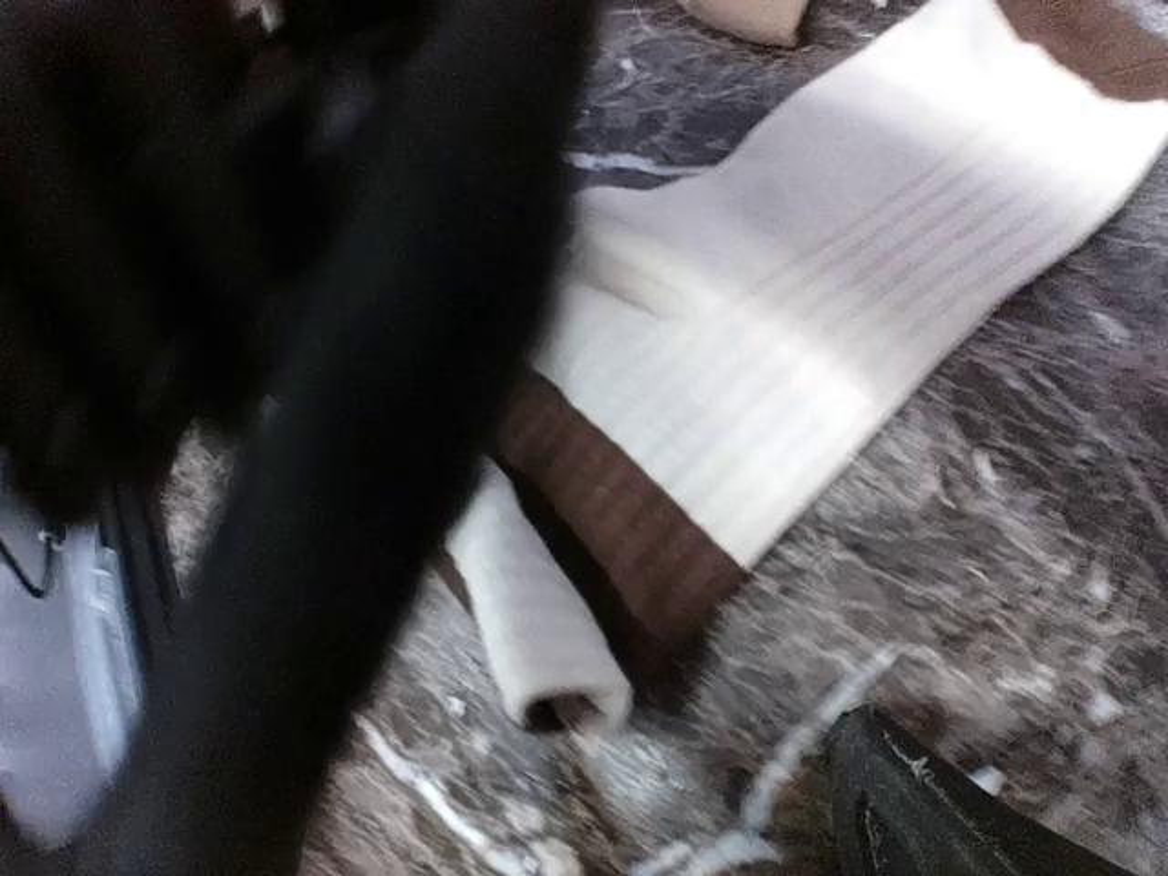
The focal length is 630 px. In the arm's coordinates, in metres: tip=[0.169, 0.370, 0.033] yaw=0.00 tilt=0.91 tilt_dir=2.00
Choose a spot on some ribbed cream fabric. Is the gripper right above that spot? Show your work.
Ribbed cream fabric: pixel (756, 305)
Spot straight below the gripper: (633, 737)
Offset right in the picture ≈ 0.033 m
Offset up in the picture ≈ 0.088 m
Picture right, in the arm's axes = (cos(yaw), sin(yaw)) = (cos(0.00), sin(0.00)) = (1.000, 0.000)
Picture up, in the arm's axes = (-sin(yaw), cos(yaw)) = (0.000, 1.000)
Move = offset right × picture right + offset up × picture up = 0.033 × (1.000, 0.000) + 0.088 × (0.000, 1.000) = (0.033, 0.088) m
New position = tip + move = (0.169, 0.370) + (0.033, 0.088) = (0.202, 0.458) m
Length of the move = √(0.033² + 0.088²) = 0.094 m
Lined up (within 0.02 m)? 0.094 ≥ 0.02, so no
